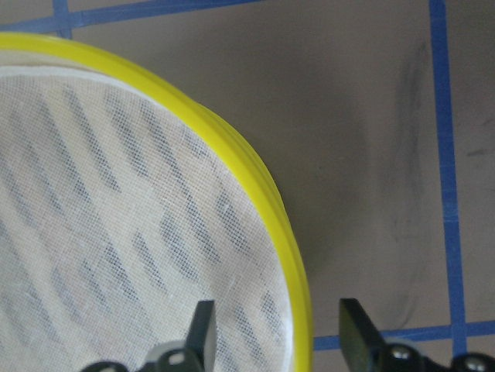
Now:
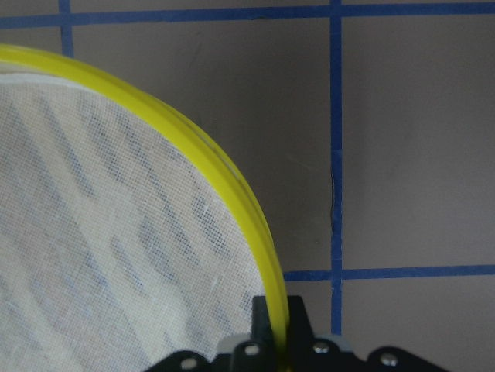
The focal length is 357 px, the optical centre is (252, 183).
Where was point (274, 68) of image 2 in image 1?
out of view
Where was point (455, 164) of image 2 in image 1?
out of view
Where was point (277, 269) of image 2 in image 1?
moved
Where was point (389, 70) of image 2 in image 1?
out of view
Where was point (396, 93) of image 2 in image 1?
out of view
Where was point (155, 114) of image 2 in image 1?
moved
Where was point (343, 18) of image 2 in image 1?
out of view
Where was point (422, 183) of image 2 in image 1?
out of view
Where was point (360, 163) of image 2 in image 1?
out of view
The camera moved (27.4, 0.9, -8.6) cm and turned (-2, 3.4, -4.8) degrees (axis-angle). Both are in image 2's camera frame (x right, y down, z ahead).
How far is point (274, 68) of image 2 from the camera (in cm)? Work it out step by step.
Match in image 1: out of view, so can't triangulate
Estimated depth ≈ 31.4 cm
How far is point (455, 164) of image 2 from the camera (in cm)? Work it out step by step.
Match in image 1: out of view, so can't triangulate
Estimated depth ≈ 32.6 cm
